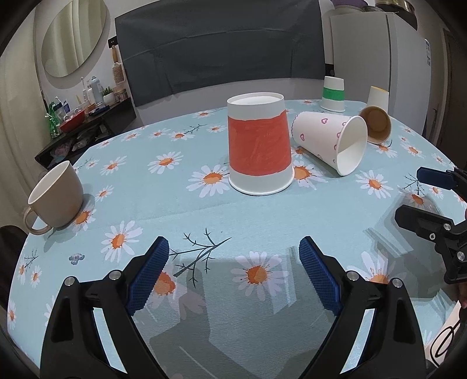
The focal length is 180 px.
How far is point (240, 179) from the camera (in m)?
0.184
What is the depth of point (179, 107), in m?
0.895
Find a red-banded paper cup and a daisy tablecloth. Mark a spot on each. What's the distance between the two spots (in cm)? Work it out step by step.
Red-banded paper cup: pixel (259, 147), depth ≈ 15.4 cm
Daisy tablecloth: pixel (181, 215), depth ≈ 17.5 cm
Gap in the image plane ≈ 9.9 cm
Depth gap = 17.5 - 15.4 = 2.1 cm
Distance = √(gap in the image plane² + depth gap²) = √(9.9² + 2.1²) = 10.1 cm
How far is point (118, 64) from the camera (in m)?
0.650
